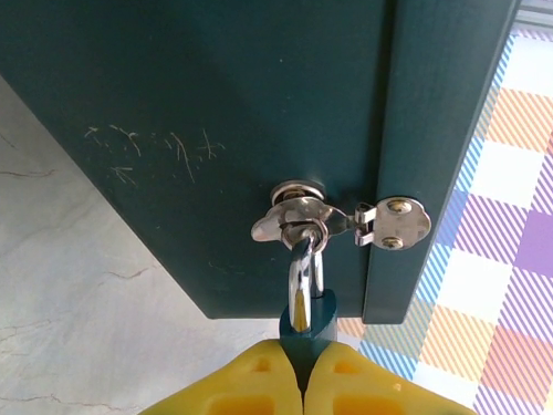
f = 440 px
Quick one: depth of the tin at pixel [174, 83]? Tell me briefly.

Roughly 6.7 cm from the viewpoint.

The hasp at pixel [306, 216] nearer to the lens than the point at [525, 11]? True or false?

True

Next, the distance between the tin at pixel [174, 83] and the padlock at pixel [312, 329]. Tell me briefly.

5.2 cm or so.

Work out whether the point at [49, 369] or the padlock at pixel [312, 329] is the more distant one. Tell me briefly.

The point at [49, 369], by depth.

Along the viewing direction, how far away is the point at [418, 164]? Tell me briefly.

7.0 cm from the camera.

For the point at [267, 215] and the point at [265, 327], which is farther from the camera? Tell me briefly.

The point at [265, 327] is more distant.

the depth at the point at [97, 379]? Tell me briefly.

It's roughly 19.5 cm from the lens.

